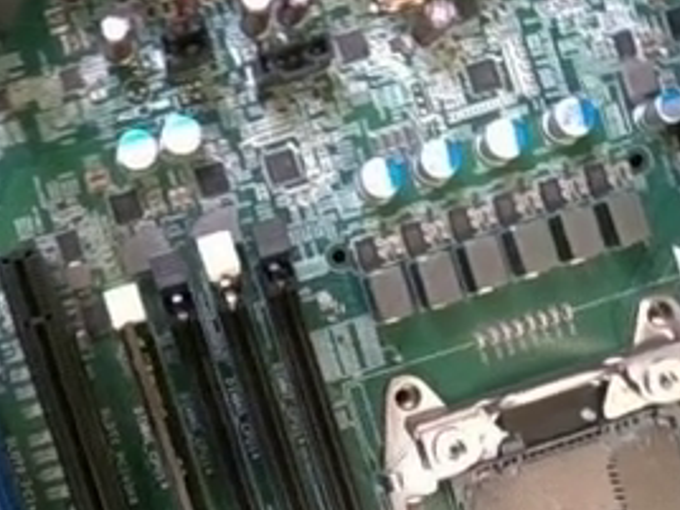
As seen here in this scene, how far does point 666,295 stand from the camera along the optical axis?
223mm

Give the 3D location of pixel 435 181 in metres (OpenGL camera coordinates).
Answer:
(0.019, 0.015, -0.215)

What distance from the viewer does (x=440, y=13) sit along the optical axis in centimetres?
20.9

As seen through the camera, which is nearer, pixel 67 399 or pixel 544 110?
pixel 67 399

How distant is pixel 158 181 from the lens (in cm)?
20.9

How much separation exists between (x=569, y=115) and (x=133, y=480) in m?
0.116

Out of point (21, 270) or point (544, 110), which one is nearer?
point (21, 270)

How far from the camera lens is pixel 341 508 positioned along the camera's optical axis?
20.4cm

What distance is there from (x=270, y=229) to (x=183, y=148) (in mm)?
26

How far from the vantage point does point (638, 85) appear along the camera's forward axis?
0.225 m

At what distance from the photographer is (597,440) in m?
0.216

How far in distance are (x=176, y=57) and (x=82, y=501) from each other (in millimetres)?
89

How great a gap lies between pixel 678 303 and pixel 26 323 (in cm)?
13.7

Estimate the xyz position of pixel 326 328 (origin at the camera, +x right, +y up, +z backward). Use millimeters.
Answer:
(-3, -16, -212)

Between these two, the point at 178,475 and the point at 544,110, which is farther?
the point at 544,110

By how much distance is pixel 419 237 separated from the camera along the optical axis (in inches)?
8.48

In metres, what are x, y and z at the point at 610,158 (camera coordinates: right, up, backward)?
(0.056, 0.020, -0.224)

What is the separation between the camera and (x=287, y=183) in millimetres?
213

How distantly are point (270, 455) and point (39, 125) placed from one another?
0.084 metres

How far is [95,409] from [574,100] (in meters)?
0.116

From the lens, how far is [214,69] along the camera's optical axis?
21.3 cm
